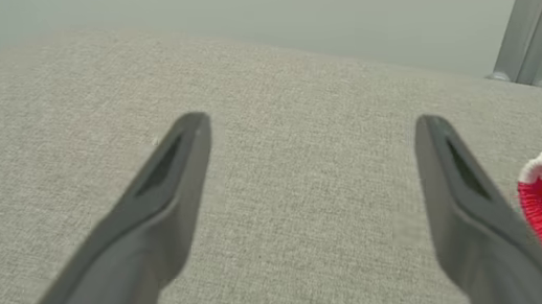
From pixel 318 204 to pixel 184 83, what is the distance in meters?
0.161

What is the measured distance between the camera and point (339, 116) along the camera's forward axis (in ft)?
1.150

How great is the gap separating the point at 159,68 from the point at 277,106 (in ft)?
0.364

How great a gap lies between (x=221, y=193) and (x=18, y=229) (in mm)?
104

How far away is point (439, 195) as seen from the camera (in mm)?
90

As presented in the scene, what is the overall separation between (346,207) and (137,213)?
21.0cm

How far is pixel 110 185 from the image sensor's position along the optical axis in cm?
29.1

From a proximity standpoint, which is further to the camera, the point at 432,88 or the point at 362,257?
the point at 432,88

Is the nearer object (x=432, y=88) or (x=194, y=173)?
(x=194, y=173)

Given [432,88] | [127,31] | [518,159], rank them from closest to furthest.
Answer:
1. [518,159]
2. [432,88]
3. [127,31]

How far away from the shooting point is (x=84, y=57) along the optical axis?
42.2cm

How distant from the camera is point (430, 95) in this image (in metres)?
0.388

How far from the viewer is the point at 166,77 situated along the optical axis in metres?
0.392

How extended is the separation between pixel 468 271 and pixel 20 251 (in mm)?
232

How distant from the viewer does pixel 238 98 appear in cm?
36.9

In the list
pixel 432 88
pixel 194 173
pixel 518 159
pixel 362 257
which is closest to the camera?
pixel 194 173

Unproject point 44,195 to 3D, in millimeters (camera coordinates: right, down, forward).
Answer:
(-123, 23, 285)

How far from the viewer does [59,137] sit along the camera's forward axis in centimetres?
32.9

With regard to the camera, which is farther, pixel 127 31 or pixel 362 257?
pixel 127 31

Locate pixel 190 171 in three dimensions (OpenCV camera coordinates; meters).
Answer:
(-0.014, 0.003, 0.091)

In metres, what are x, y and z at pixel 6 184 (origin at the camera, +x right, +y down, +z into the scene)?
(-0.148, 0.018, 0.294)

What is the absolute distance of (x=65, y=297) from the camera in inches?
2.68

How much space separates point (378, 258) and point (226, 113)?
150 mm
